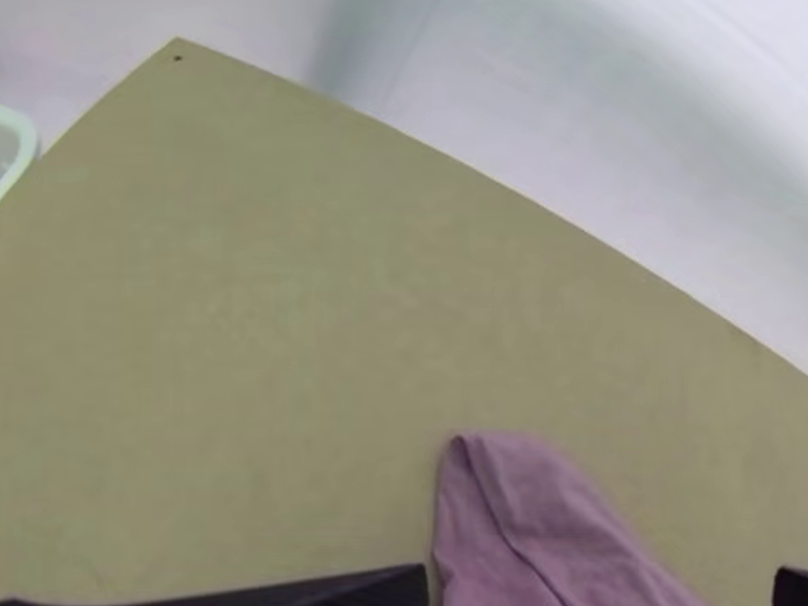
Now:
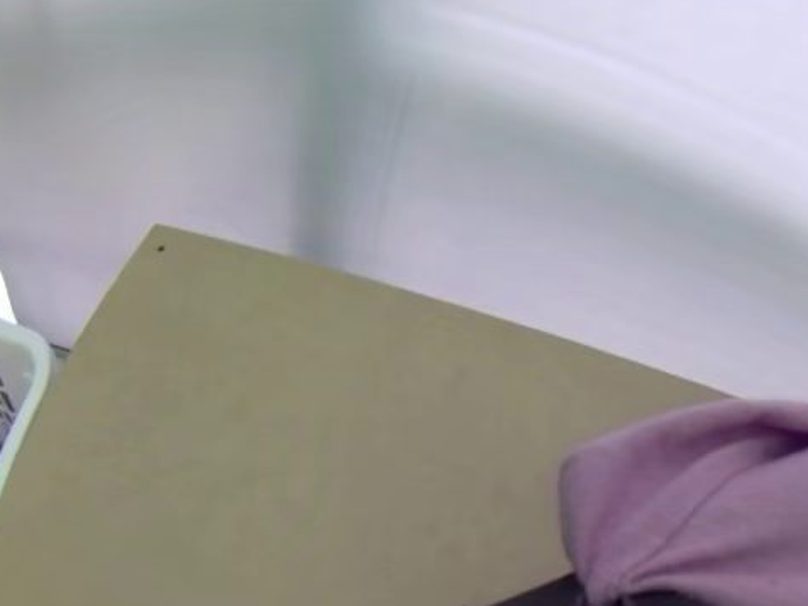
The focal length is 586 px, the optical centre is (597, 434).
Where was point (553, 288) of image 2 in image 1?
[553, 179]
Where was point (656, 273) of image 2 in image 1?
[659, 183]
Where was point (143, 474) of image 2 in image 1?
[109, 259]
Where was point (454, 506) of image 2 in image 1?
[434, 347]
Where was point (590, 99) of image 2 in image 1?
out of view
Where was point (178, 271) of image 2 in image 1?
[187, 86]
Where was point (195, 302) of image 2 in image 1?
[201, 109]
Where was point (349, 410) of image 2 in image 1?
[341, 234]
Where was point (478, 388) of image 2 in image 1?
[474, 243]
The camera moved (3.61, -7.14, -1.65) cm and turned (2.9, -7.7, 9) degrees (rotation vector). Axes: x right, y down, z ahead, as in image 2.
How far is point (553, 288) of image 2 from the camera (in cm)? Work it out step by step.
In image 1: (553, 179)
Lens distortion: too large to triangulate
Depth ≈ 54.7 cm
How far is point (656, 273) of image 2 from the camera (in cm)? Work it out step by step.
In image 1: (659, 183)
Lens distortion: too large to triangulate
Depth ≈ 52.7 cm
